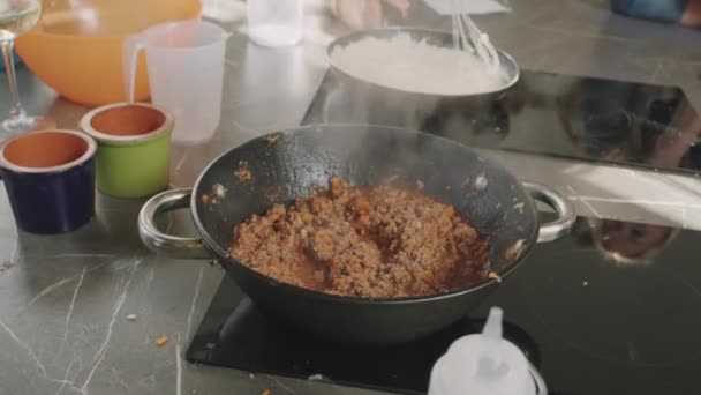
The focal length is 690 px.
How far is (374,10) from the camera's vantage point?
1.72m

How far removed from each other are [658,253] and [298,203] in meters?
0.55

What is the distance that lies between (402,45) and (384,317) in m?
0.93

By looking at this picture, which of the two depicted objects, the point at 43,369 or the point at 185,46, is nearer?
the point at 43,369

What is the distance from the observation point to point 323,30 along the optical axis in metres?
1.77

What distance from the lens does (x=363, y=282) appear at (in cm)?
84

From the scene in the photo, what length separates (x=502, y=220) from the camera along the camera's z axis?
3.05 feet

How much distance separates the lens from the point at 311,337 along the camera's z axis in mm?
819

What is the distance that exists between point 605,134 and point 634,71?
1.36 ft

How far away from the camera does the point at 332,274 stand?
868 millimetres

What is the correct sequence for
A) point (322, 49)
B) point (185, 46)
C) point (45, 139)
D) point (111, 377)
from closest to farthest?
point (111, 377) < point (45, 139) < point (185, 46) < point (322, 49)

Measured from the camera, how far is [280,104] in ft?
4.68

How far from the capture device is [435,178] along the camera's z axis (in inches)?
40.8

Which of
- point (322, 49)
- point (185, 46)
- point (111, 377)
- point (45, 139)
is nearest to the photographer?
point (111, 377)

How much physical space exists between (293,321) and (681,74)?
1.34m

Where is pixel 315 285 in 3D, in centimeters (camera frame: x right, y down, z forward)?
(-4, 11, 87)

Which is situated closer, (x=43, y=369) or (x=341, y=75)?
(x=43, y=369)

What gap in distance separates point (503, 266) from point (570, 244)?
25cm

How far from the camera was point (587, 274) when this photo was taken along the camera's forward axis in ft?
3.24

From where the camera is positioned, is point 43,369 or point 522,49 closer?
point 43,369

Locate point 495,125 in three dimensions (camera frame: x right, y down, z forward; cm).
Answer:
(28, -14, 136)

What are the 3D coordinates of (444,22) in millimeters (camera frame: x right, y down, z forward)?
(246, -457, 1813)

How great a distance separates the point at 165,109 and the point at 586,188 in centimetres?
74
